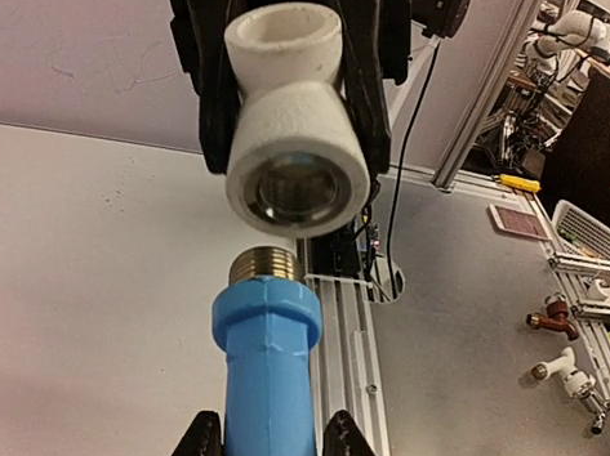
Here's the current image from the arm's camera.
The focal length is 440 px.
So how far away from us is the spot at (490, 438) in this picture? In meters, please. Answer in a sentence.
The spot at (490, 438) lies at roughly 0.498 m from the camera.

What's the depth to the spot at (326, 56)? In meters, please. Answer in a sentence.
The depth of the spot at (326, 56) is 0.112 m.

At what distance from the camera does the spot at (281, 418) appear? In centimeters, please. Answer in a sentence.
Seen from the camera, the spot at (281, 418) lies at a depth of 8.2 cm.

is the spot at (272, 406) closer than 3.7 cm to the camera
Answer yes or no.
no

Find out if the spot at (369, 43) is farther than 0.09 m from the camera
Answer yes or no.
yes

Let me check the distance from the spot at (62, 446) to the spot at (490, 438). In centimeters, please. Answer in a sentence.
The distance separating the spot at (62, 446) and the spot at (490, 438) is roughly 51.1 cm.

